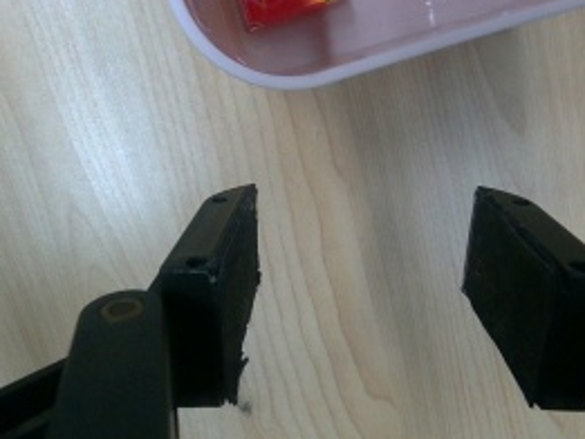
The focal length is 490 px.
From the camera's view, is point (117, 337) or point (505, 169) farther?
point (505, 169)

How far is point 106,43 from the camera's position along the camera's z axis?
21.9 cm

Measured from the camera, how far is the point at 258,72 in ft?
0.34

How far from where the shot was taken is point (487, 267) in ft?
0.31

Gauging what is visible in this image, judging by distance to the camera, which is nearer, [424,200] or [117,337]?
[117,337]

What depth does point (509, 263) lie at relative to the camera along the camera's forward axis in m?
0.08

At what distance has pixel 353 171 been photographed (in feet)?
0.79

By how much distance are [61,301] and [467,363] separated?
220mm

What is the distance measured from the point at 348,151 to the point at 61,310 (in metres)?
0.16

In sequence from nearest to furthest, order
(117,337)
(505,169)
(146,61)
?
(117,337) → (146,61) → (505,169)

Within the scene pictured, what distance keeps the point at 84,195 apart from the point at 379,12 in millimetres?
164

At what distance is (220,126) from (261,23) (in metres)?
0.05

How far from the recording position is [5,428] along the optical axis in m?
0.07

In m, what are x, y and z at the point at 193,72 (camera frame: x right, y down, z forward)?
(-0.045, -0.068, 0.224)

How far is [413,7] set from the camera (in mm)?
219

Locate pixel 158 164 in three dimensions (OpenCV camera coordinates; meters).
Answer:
(-0.064, -0.026, 0.234)

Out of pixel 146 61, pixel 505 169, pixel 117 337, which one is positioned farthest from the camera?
pixel 505 169

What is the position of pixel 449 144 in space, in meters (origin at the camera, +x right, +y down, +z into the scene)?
(0.079, -0.038, 0.239)

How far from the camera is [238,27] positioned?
213 mm

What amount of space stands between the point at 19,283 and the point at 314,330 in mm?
150

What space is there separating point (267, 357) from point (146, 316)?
0.679ft

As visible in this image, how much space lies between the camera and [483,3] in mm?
220
